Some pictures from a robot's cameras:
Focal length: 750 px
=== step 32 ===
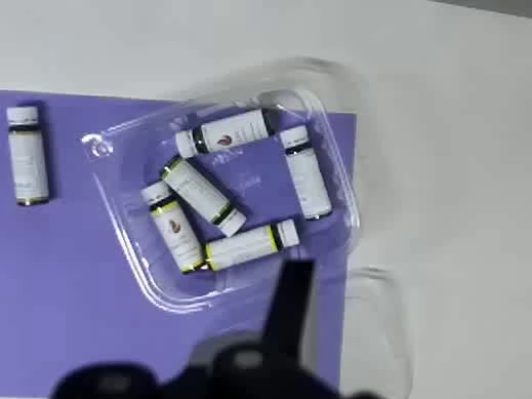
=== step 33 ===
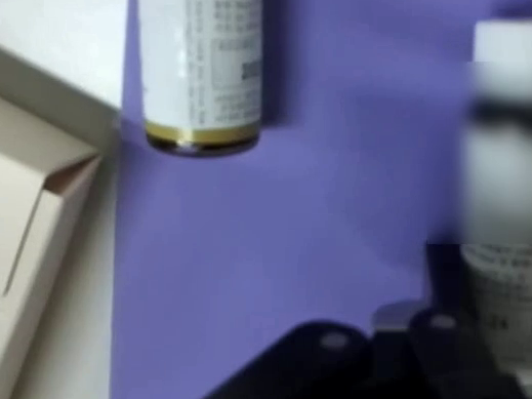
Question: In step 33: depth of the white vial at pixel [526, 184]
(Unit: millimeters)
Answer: About 139 mm.

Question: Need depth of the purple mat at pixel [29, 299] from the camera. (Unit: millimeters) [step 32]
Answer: About 667 mm.

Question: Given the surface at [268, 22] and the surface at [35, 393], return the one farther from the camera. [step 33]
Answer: The surface at [35, 393].

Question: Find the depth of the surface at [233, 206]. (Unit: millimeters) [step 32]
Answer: About 636 mm.

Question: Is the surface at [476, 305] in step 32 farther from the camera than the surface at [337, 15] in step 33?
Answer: Yes.

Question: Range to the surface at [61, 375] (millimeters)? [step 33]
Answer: About 214 mm.

